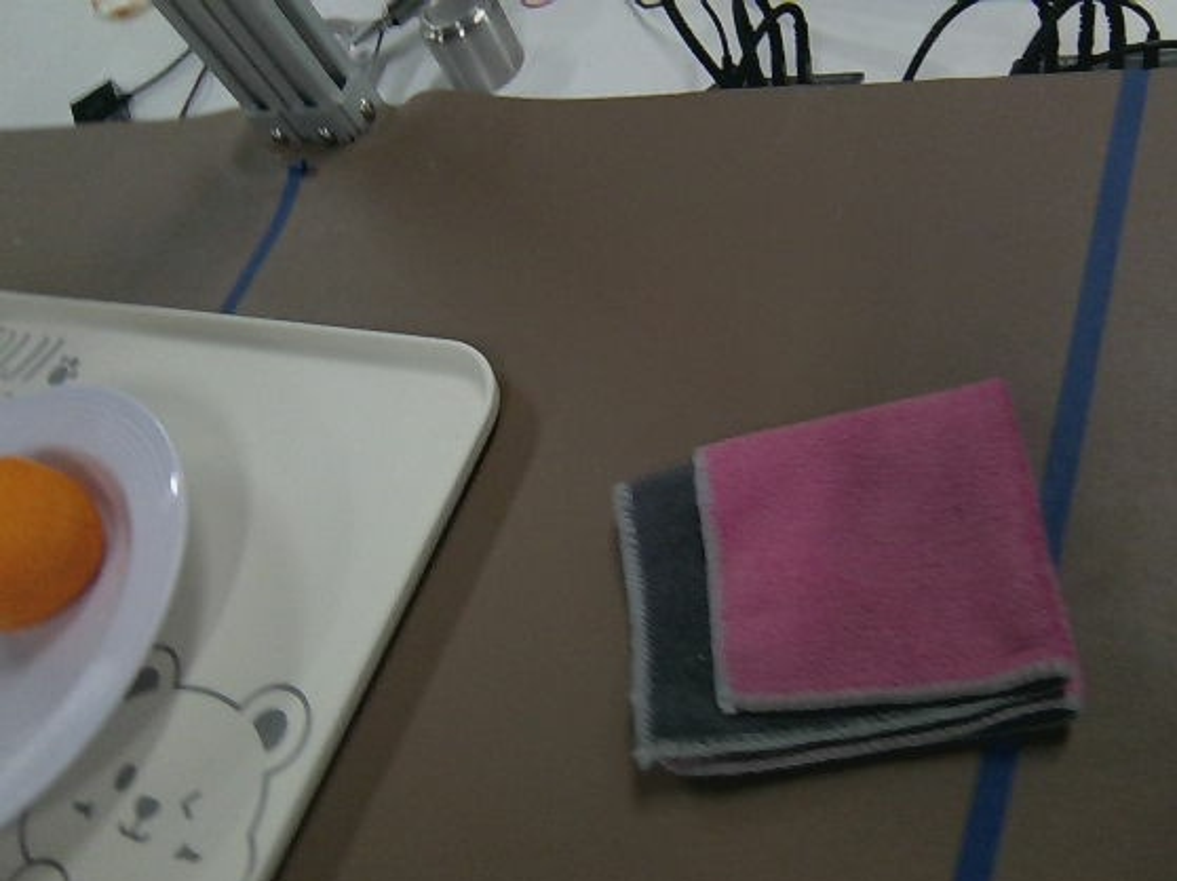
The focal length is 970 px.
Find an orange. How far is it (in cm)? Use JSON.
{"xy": [49, 515], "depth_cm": 41.2}
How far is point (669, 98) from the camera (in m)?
0.481
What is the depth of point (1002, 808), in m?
0.273
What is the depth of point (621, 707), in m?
0.336
